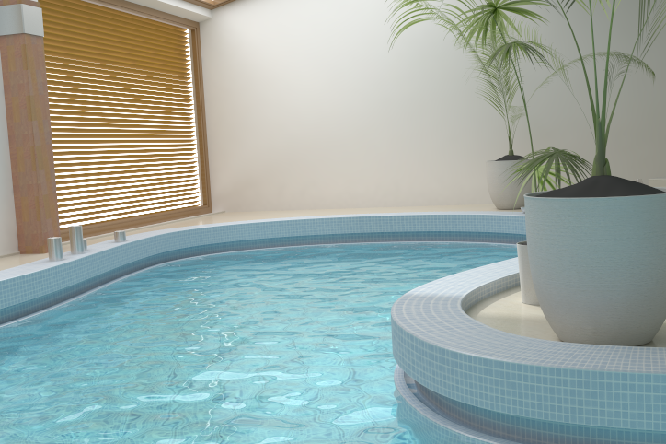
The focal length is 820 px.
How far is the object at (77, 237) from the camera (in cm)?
736.7
